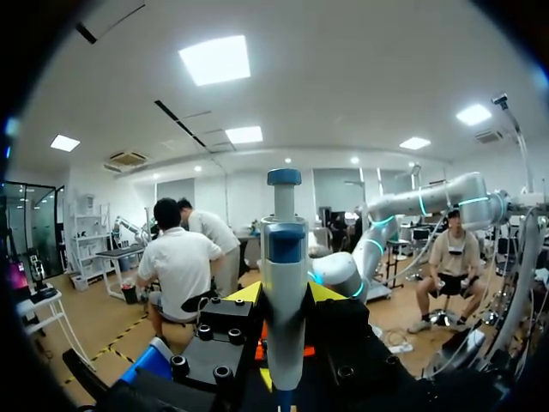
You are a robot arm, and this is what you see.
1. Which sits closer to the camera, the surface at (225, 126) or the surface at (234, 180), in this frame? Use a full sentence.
Of the surface at (225, 126) and the surface at (234, 180), the shallower in depth is the surface at (225, 126).
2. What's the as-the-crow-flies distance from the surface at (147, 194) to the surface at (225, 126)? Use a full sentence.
As the crow flies, the surface at (147, 194) to the surface at (225, 126) is 4.36 m.
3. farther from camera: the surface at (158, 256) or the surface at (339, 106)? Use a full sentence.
As for the surface at (158, 256) and the surface at (339, 106), the farther away is the surface at (339, 106).
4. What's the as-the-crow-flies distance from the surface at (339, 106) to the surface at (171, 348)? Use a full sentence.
The Euclidean distance from the surface at (339, 106) to the surface at (171, 348) measures 3.53 m.
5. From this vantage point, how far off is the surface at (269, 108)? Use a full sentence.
Seen from the camera, the surface at (269, 108) lies at a depth of 2.19 m.
